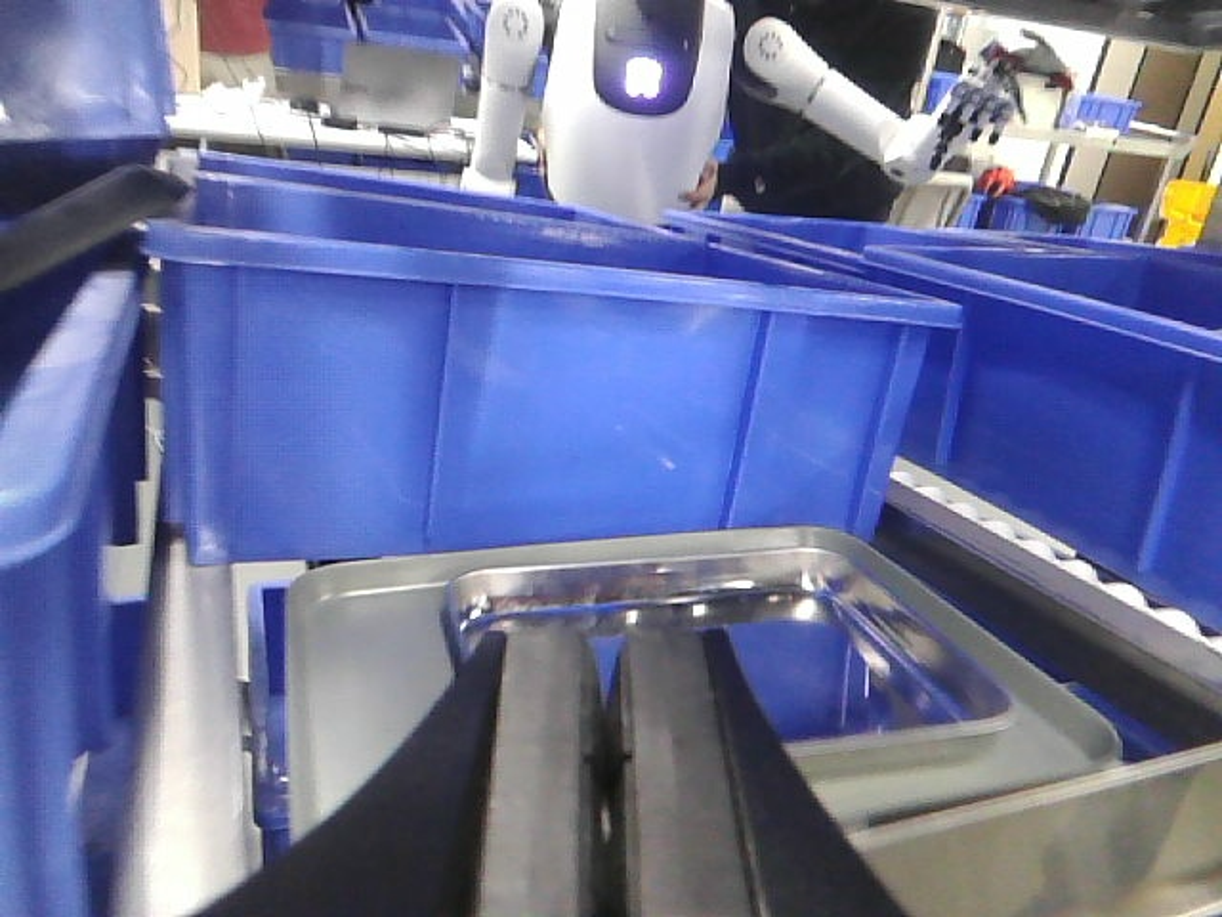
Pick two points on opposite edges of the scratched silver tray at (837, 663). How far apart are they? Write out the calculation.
Actual span ~ 24.8 cm
Edge pixels: (523, 566), (1008, 716)
Span in the image = sqrt((1008 - 523)**2 + (716 - 566)**2) = 508 px
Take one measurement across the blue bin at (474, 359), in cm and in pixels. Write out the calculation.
Actual span ~ 46.2 cm
Edge pixels: (164, 372), (925, 341)
Span in the image = sqrt((925 - 164)**2 + (372 - 341)**2) = 762 px
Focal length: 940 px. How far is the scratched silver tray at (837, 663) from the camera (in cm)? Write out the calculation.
Depth = focal length * actual span / span in the image = 940 * 24.8 / 508 = 45.9 cm
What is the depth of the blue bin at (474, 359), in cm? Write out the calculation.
Depth = focal length * actual span / span in the image = 940 * 46.2 / 762 = 57.0 cm
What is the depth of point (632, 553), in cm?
54.9
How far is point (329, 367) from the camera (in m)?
0.480
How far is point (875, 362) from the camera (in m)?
0.627
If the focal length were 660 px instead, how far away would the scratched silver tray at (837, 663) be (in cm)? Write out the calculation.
Depth = focal length * actual span / span in the image = 660 * 24.8 / 508 = 32.2 cm
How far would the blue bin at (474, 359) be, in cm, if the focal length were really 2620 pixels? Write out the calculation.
Depth = focal length * actual span / span in the image = 2620 * 46.2 / 762 = 158.9 cm
